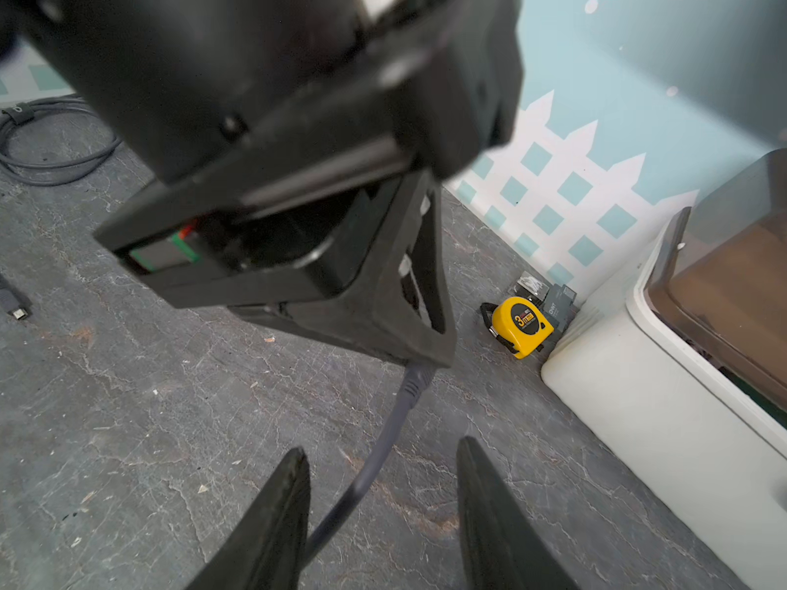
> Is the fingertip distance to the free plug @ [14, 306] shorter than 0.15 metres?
no
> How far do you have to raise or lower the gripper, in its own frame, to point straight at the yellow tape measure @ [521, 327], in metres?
0.103 metres down
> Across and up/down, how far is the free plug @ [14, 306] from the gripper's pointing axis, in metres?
0.278 metres left, 0.037 metres down
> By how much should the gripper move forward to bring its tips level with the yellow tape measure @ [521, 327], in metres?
approx. 0.231 metres
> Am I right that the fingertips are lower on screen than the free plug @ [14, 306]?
yes
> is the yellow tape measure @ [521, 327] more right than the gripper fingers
yes
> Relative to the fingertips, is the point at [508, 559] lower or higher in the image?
lower
